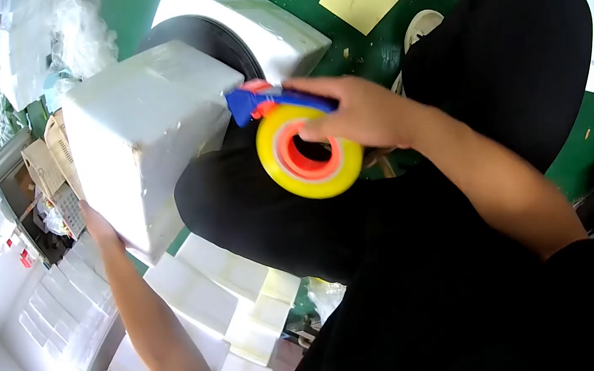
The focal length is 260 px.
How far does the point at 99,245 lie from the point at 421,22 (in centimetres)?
79.8

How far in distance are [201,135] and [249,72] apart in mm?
142

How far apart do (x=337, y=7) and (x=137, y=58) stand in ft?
1.535

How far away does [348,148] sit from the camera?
28.0cm

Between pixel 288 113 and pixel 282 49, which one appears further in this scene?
pixel 282 49

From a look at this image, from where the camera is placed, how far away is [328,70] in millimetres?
629

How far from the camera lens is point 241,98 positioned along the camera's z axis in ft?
0.898

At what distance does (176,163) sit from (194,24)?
271 mm

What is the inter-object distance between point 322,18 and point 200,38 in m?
0.324

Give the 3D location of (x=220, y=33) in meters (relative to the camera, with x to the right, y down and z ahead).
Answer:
(-0.139, -0.264, 0.383)

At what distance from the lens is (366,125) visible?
232 mm

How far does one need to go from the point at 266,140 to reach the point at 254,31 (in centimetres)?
22.4

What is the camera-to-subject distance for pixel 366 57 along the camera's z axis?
58.0 centimetres

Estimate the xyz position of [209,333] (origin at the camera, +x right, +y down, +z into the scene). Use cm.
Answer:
(-29.4, 47.2, 70.2)

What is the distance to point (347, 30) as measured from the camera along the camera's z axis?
1.805 ft

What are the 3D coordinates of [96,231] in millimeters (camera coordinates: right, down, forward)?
(-373, 80, 364)

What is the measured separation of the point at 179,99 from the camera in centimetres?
29.3

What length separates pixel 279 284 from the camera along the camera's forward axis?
1.241 m

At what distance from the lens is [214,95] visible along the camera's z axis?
0.334 m
